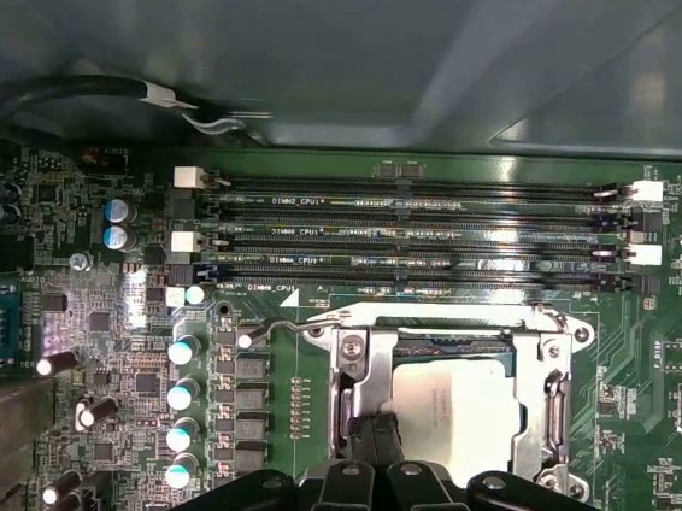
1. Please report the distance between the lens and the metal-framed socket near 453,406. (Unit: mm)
164 millimeters
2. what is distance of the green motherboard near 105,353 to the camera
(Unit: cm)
16.8 centimeters
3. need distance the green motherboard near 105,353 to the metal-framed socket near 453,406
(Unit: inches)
4.8 inches
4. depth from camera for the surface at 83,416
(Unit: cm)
15.6 centimeters
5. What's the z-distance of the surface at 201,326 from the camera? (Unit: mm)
168 millimeters
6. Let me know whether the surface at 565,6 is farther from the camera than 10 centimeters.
No
